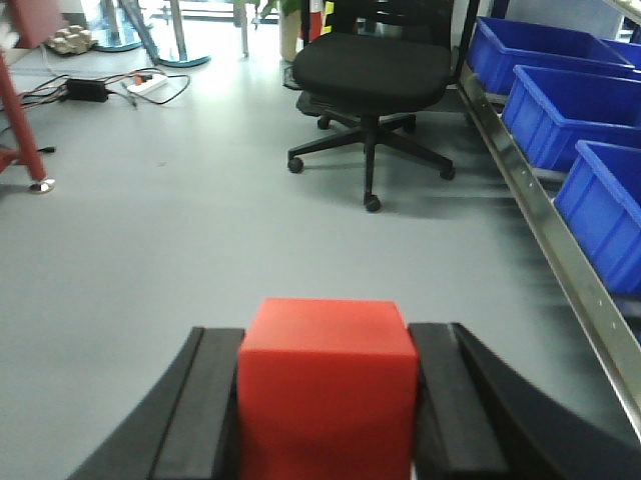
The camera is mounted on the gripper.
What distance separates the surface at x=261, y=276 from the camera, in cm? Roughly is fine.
143 cm
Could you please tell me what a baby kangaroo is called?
A joey
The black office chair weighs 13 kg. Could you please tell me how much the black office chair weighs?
13 kg
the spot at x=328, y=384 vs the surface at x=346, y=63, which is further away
The surface at x=346, y=63
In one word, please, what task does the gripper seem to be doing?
Holding
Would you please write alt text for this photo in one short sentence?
A gripper's view of a room with a smooth floor, a swivel chair and plastic bins.
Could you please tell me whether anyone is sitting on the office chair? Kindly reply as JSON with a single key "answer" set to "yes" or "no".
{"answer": "no"}
